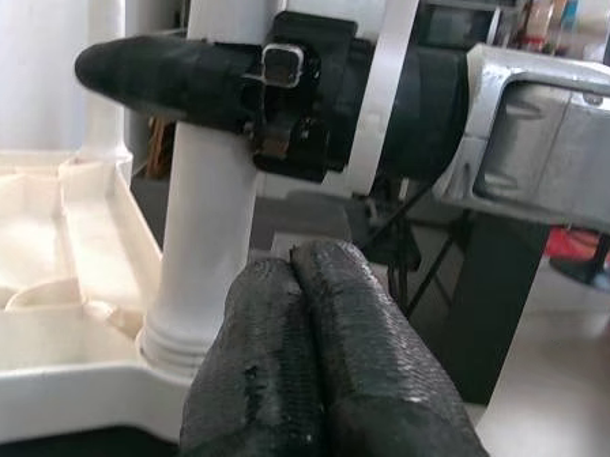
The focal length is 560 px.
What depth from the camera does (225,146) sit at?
18.9cm

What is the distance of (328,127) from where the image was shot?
0.18m

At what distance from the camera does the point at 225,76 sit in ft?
0.57

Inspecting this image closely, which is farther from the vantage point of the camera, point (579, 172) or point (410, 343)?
point (579, 172)

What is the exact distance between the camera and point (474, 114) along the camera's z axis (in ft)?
0.62

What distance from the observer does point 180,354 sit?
226 mm

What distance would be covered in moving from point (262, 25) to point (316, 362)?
0.449ft

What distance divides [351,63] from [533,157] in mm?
73

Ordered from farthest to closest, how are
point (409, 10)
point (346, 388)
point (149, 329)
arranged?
point (149, 329), point (409, 10), point (346, 388)

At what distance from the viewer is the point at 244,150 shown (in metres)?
0.19

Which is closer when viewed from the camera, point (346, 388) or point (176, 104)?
point (346, 388)

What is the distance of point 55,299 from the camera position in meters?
0.25

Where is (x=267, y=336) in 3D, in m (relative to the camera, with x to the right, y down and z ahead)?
(-0.005, 0.013, 0.067)

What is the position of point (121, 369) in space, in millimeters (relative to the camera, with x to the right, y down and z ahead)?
(-76, 58, 224)

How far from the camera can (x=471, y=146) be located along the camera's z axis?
0.638 ft

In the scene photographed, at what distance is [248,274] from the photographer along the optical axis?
0.275 ft

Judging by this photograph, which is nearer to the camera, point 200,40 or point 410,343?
point 410,343

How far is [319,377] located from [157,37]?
0.15 meters

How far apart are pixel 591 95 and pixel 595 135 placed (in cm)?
1.3

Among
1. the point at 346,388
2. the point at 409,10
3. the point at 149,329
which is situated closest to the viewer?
the point at 346,388

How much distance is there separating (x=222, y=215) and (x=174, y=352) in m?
0.07

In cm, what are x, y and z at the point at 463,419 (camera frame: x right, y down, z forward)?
(1.8, 2.1, 6.4)
